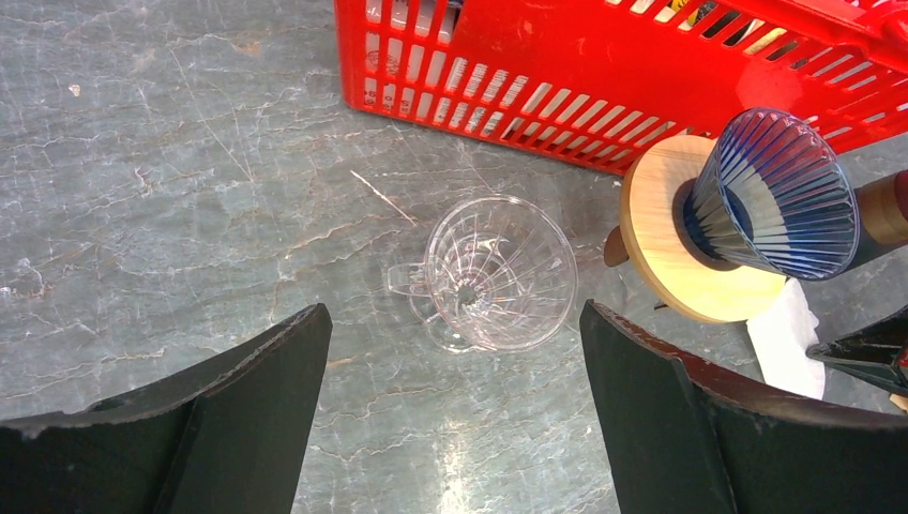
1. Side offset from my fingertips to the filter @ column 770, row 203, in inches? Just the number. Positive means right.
7.5
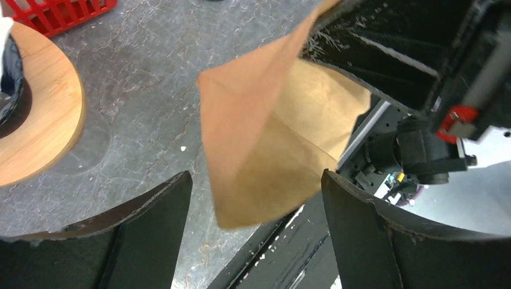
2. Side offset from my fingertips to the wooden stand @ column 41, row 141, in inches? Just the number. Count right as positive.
-5.9
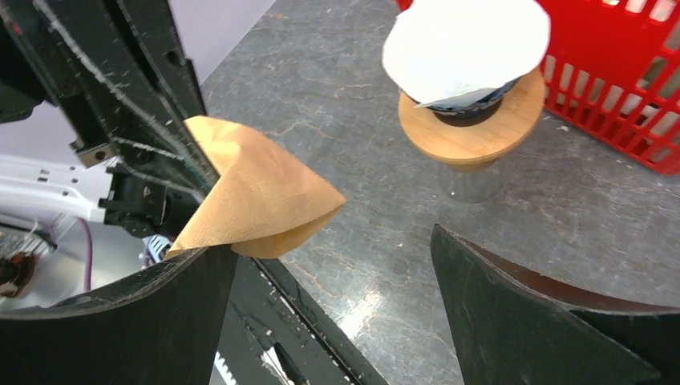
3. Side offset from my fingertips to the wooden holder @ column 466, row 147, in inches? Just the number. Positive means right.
4.2
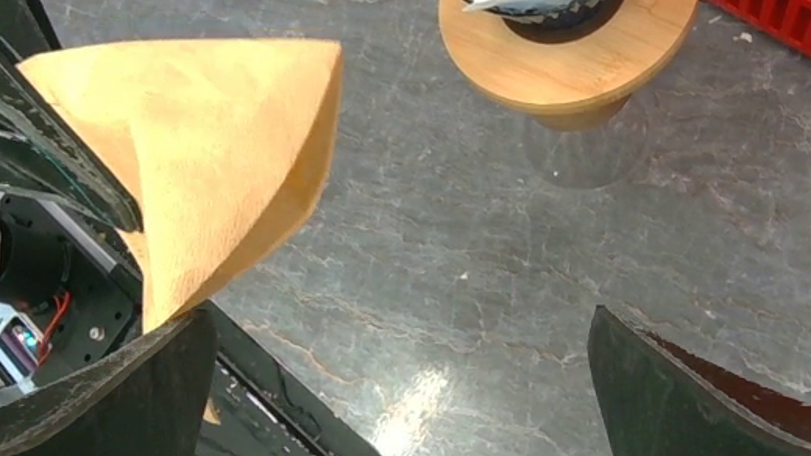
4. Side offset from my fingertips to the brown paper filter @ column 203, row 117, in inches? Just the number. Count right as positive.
-1.6
